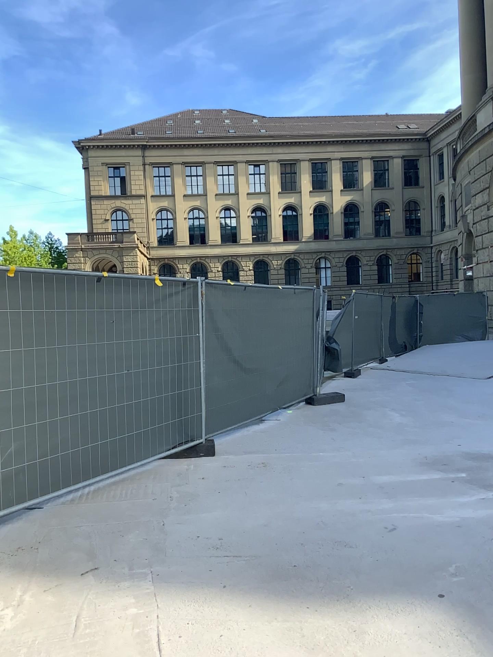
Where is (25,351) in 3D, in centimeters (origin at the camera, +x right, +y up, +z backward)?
(-181, -25, -450)

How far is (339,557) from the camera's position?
350cm

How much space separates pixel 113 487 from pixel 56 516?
0.70 metres

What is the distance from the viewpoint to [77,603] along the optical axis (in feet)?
9.82

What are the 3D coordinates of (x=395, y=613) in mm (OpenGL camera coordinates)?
(786, -1532, -2861)

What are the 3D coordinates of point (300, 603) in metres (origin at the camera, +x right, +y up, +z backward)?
(0.30, -1.54, -2.97)

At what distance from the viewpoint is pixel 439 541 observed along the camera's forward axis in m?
3.71

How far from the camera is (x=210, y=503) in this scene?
176 inches

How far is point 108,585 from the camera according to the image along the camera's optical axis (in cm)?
318

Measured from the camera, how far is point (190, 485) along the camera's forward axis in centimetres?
492

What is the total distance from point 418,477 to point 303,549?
180cm

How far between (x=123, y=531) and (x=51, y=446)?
1.07 meters

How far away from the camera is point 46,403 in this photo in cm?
459

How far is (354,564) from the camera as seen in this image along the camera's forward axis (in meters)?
3.39

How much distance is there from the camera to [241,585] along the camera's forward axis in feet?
10.4
